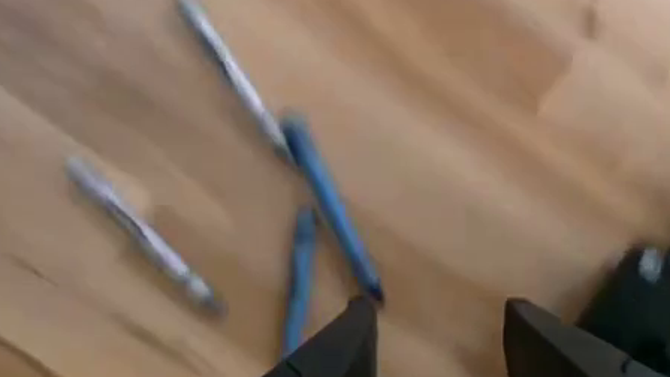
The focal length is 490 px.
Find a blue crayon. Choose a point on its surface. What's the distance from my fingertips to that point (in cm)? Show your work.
Where the fingertips would meet: at (449, 317), depth ≈ 10.9 cm
Blue crayon: at (301, 145), depth ≈ 21.2 cm
Ahead = object depth - fingertip depth = 21.2 - 10.9 = 10.3 cm
Right of the fingertips ≈ -5.5 cm
Down from the fingertips ≈ -5.7 cm
Straight-line distance = sqrt(ahead^2 + right^2 + down^2) = sqrt(10.3^2 + (-5.5)^2 + (-5.7)^2) = 13.0 cm
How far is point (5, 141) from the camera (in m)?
0.21
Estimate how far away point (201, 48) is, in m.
0.22
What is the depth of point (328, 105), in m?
0.22
